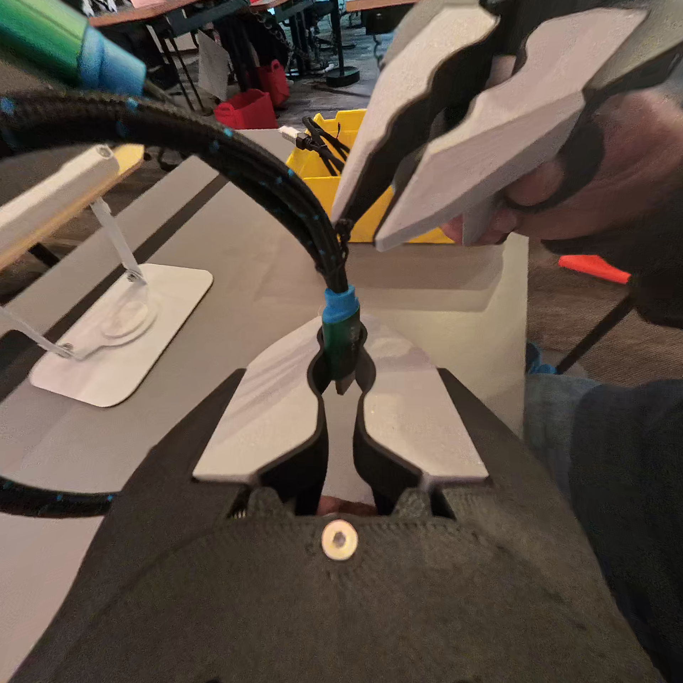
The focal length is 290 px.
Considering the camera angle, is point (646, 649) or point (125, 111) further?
point (646, 649)

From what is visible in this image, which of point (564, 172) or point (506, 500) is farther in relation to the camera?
point (564, 172)

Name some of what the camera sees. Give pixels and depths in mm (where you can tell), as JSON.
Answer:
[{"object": "braided cable", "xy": [221, 148]}, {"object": "green HDMI plug", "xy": [342, 347], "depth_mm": 104}]

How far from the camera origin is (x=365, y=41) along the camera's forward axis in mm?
3968

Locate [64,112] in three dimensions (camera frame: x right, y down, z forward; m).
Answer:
(-0.041, -0.034, 0.043)

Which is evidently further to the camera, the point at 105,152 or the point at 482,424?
the point at 105,152

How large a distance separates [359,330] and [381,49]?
4887mm

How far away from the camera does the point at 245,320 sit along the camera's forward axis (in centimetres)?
37.6

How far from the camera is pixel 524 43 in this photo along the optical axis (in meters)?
0.088

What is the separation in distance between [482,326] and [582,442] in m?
0.138

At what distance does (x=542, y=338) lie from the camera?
106.5 centimetres

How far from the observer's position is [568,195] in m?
0.112

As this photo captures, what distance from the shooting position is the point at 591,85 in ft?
0.243

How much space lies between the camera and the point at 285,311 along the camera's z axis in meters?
0.375

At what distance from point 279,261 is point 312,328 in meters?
0.351

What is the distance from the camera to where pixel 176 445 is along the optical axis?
2.72 inches

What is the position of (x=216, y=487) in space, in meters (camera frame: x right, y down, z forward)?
(-0.027, 0.031, 0.061)

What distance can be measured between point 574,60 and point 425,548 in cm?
12.8
